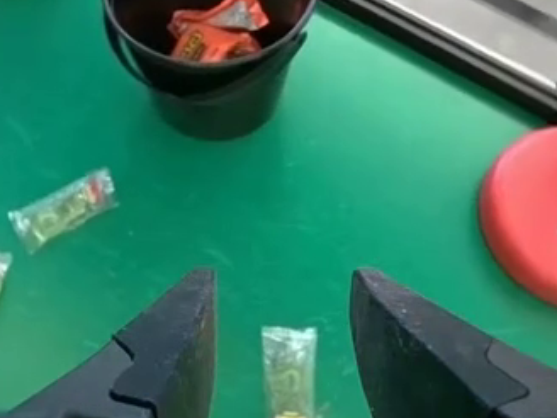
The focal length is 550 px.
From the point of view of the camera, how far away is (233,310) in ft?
1.29

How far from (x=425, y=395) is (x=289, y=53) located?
1.026 feet

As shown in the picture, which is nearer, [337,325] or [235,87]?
[235,87]

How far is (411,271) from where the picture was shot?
1.356 ft

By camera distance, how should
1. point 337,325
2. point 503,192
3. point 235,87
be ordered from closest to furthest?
point 235,87, point 337,325, point 503,192

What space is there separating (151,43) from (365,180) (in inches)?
8.11

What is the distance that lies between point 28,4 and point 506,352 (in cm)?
55.3

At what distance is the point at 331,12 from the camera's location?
520 mm

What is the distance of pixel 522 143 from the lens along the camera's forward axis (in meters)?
0.44

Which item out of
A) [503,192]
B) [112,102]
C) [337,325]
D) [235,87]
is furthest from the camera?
[112,102]

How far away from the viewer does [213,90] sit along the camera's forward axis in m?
0.37

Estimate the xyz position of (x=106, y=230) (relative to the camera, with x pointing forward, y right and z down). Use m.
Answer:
(0.414, -0.132, 0.016)

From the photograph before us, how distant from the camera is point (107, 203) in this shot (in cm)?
42.1

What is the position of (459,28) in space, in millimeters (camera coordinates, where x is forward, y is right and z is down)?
(1638, 525, -528)

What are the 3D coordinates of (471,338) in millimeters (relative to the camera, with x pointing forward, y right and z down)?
(76, 26, 18)

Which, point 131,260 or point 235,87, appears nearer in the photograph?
point 235,87

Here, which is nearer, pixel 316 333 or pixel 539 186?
pixel 316 333

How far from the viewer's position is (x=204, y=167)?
1.451 ft

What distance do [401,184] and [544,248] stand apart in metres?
0.11

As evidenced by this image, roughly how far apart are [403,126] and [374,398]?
396 millimetres

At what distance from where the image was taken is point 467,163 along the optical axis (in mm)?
456

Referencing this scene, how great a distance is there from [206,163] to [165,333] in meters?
0.37

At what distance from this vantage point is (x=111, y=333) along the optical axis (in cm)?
38.1
